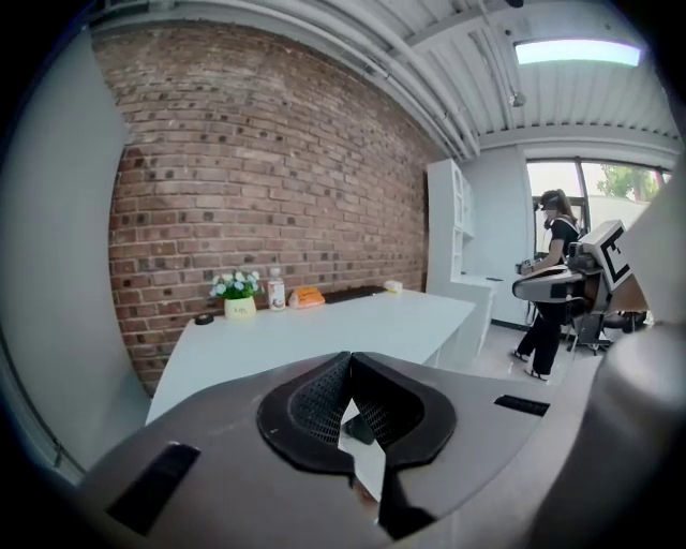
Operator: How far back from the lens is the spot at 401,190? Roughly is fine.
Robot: 123 cm
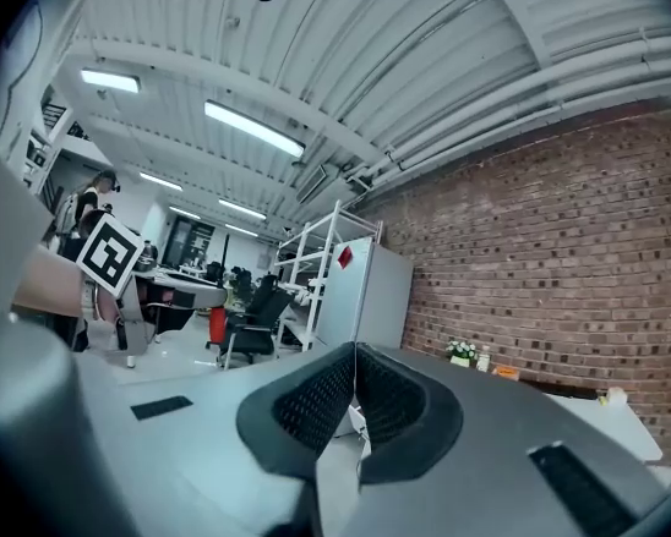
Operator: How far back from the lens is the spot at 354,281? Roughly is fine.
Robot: 130 cm
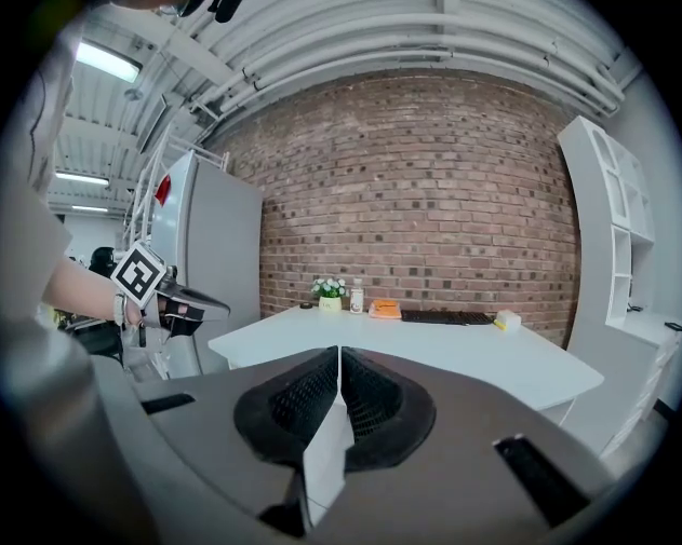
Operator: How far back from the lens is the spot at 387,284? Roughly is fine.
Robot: 85 cm
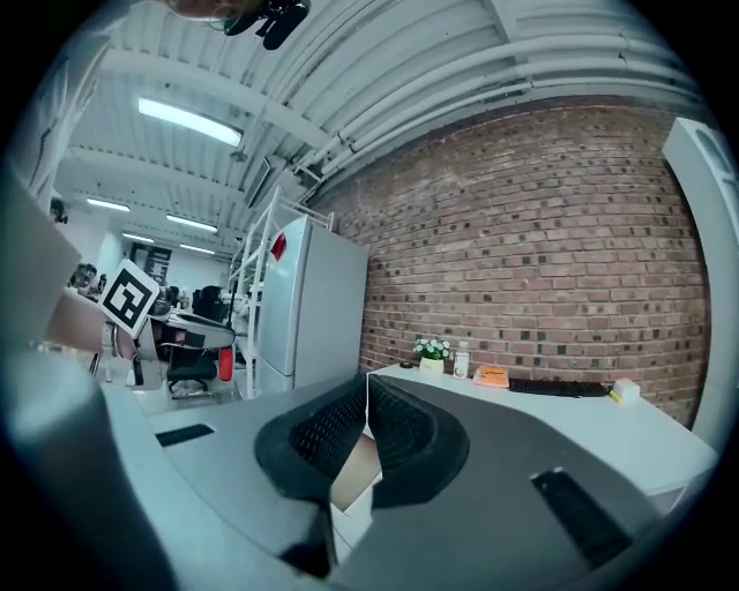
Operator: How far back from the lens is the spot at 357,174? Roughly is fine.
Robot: 165 cm
